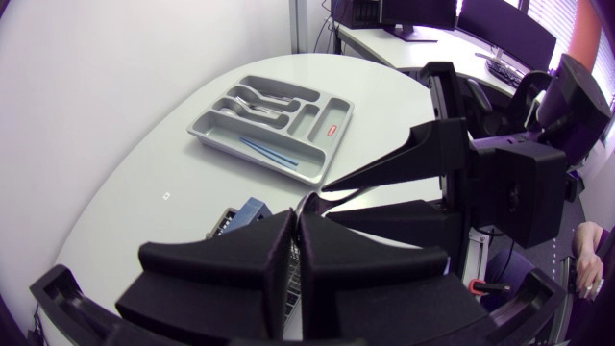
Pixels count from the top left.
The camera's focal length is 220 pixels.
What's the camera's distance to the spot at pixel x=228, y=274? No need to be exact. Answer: Approximately 4 centimetres
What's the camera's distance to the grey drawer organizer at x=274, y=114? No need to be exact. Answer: Approximately 59 centimetres
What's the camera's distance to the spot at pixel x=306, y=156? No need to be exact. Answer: Approximately 49 centimetres
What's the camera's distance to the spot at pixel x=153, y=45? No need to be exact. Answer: Approximately 50 centimetres
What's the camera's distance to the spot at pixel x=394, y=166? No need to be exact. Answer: Approximately 11 centimetres
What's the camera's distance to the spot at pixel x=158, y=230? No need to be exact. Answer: Approximately 39 centimetres
